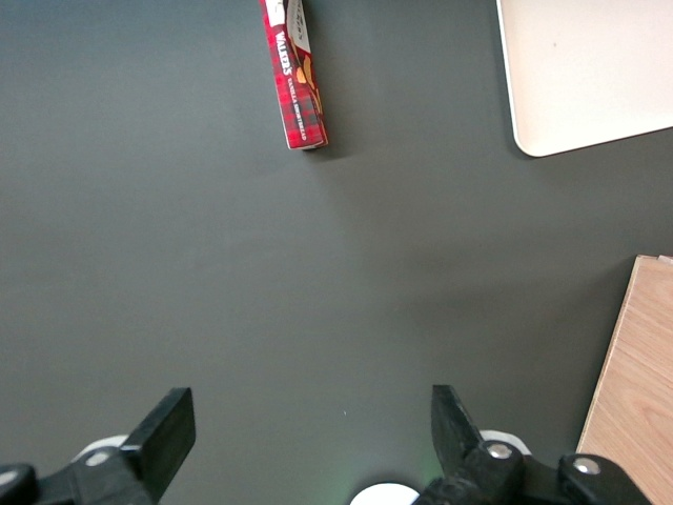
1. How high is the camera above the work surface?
~58.5 cm
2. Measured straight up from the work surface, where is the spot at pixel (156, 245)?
~0.0 cm
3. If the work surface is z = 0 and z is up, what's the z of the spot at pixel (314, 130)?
~6.8 cm
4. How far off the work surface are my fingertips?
~43.9 cm
